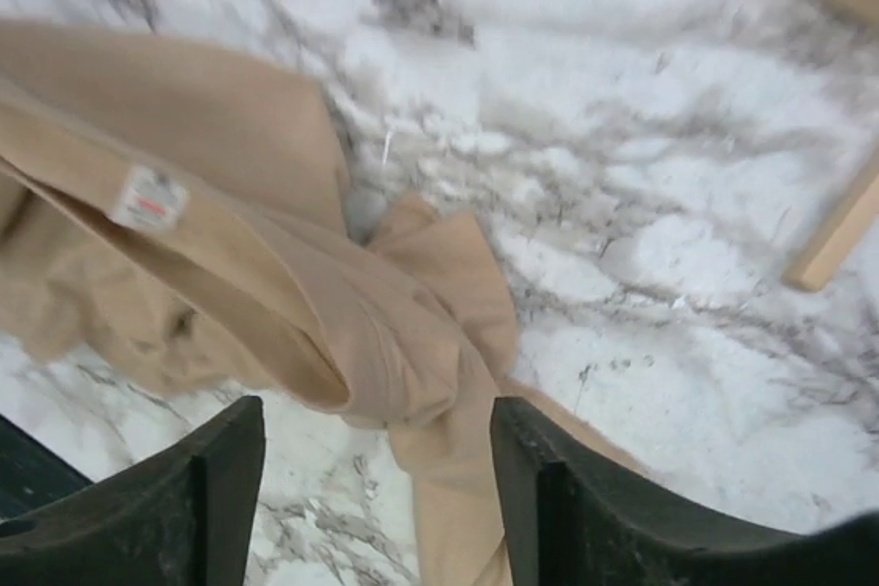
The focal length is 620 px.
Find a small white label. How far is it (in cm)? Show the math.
Pixel: (154, 200)
Edge pixels: (140, 230), (164, 175)
Apparent size = √((164 − 140)² + (230 − 175)²) = 60 px
Real size ≈ 2.6 cm
Depth = focal length × real size / apparent size = 620 × 2.6 / 60 = 26.9 cm
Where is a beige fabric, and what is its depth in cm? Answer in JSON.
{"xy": [32, 118], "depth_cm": 23.3}
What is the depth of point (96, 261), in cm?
37.0
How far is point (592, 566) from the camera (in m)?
0.079
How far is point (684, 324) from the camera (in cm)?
35.0
